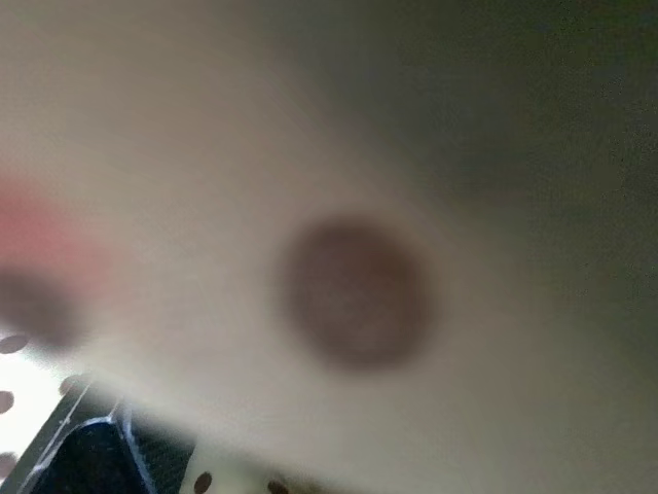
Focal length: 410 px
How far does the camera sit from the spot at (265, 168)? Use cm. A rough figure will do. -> 5
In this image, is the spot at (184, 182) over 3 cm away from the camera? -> yes
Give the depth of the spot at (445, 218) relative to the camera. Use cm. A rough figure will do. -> 6
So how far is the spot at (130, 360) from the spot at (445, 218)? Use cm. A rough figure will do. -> 5
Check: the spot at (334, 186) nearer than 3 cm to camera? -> no
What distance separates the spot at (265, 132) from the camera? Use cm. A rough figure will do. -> 5
